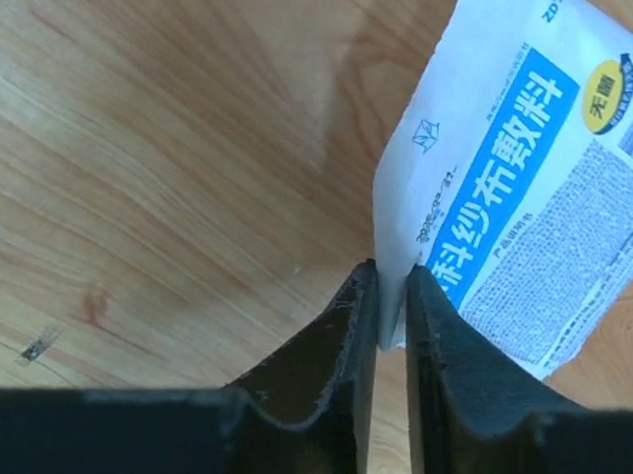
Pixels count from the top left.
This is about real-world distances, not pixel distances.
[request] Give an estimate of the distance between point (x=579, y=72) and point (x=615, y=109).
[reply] 1.6 cm.
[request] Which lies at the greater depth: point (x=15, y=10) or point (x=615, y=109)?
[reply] Point (x=615, y=109).
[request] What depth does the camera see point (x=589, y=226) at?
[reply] 15.7 cm.
